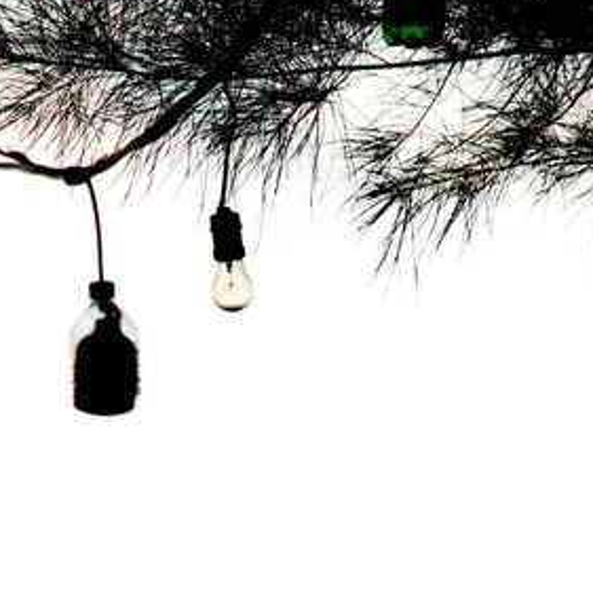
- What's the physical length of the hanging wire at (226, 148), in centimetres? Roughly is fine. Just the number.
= 13
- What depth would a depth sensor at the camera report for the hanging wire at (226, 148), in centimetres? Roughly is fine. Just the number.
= 108
